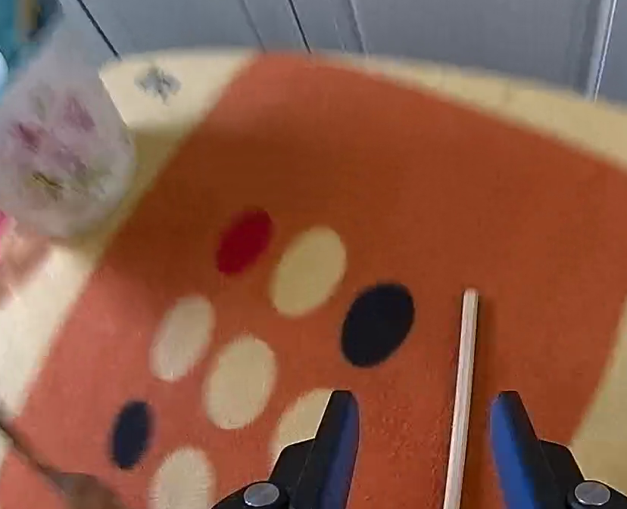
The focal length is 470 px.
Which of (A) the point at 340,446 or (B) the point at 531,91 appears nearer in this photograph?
(A) the point at 340,446

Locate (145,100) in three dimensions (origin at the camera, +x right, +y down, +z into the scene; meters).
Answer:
(-0.129, -0.113, 0.320)

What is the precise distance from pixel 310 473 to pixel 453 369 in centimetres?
9.6

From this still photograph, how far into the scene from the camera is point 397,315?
181 mm

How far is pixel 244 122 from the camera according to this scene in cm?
26.7

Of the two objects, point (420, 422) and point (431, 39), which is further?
point (431, 39)

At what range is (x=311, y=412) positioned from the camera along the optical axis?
174 millimetres

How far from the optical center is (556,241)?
17.3 centimetres

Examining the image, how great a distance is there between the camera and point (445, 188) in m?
0.201

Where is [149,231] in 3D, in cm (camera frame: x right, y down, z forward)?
(-9.3, -1.4, 25.1)

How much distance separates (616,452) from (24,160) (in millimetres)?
299

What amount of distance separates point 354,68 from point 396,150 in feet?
0.243

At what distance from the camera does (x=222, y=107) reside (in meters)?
0.282

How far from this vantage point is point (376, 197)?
0.211 m

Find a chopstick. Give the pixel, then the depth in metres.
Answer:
(459, 417), 0.151 metres

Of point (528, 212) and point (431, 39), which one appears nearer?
point (528, 212)

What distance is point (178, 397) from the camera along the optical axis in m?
0.196

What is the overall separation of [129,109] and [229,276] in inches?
7.50
